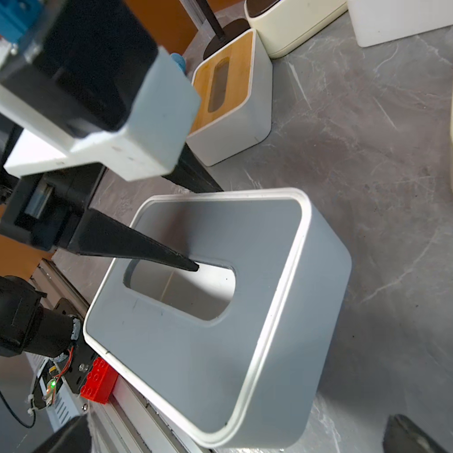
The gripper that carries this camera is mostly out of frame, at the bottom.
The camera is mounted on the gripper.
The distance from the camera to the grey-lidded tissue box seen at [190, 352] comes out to 0.164 m.
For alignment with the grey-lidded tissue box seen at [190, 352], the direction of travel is left.
